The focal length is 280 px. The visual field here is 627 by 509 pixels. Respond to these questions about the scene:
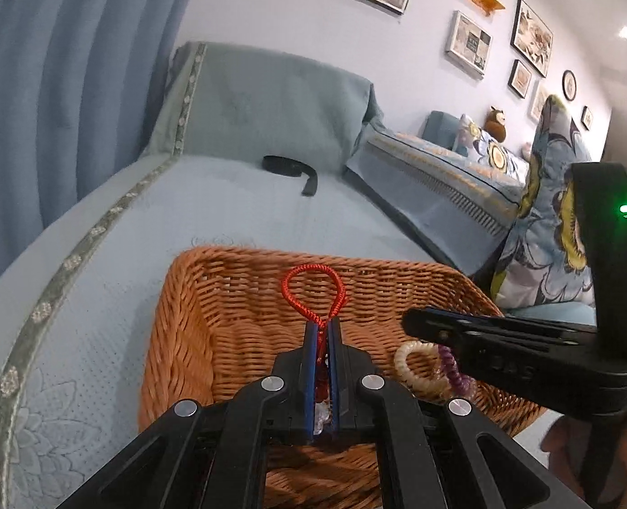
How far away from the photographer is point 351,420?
0.220 ft

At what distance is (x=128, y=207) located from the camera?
1.276 feet

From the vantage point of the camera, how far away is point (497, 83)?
117.3 centimetres

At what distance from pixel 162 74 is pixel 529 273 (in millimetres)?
1254

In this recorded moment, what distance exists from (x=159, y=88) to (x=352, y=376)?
114.6cm

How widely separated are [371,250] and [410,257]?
9.1 cm

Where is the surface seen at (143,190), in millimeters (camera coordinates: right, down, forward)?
(-339, -127, 469)

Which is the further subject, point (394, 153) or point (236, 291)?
point (394, 153)

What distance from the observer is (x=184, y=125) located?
823 mm

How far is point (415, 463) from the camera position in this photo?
46 mm

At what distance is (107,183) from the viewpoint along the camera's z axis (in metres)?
0.495

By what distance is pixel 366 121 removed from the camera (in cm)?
104.6

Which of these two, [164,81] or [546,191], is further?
[164,81]

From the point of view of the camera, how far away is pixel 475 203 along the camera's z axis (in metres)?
0.500

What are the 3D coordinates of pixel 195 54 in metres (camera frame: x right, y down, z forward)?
(-0.439, -0.732, 0.756)

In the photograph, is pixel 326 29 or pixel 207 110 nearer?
pixel 207 110

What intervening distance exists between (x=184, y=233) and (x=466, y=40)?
1.629 metres

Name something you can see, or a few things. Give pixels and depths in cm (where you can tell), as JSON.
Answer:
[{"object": "backrest", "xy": [270, 101], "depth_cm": 88.8}, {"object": "patterned trim band", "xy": [97, 228]}, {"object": "sofa cover", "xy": [188, 214], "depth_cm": 41.8}, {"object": "red bracelet", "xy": [313, 290]}]
